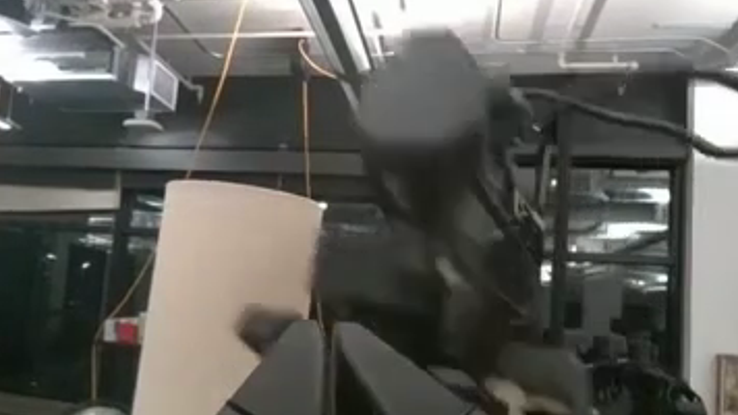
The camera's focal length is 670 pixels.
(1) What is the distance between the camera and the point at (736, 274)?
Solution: approx. 4.878 meters
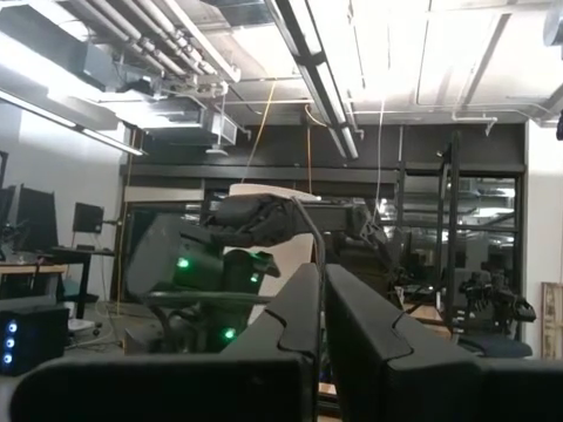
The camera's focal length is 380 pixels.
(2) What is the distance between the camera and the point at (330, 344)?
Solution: approx. 0.090 meters
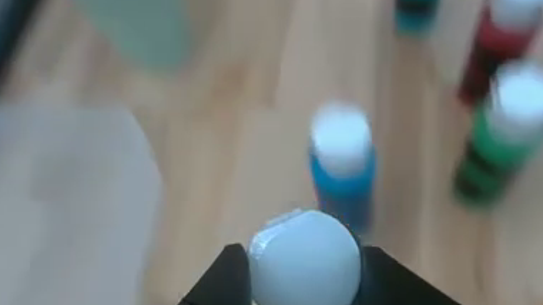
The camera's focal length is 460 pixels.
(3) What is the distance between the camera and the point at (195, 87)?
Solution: approx. 0.372 meters
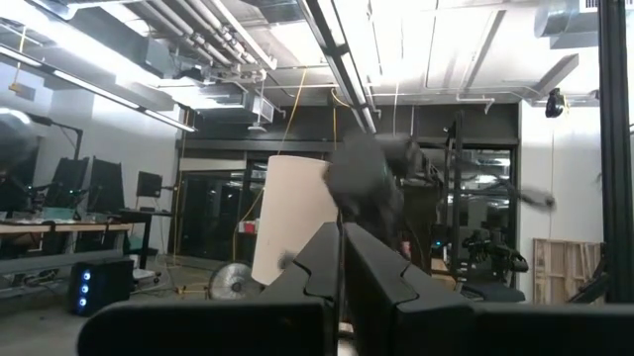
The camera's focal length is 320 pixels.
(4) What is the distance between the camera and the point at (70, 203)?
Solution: approx. 3.465 meters
